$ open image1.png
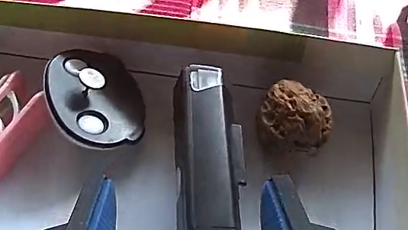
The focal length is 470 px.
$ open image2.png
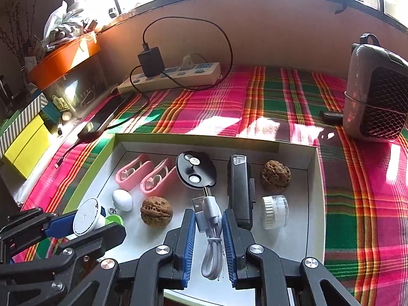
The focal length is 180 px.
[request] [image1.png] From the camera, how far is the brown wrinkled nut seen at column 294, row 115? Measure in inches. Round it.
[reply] approximately 6 in
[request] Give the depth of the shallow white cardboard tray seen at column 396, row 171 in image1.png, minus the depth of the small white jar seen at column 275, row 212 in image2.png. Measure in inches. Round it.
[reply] 1 in
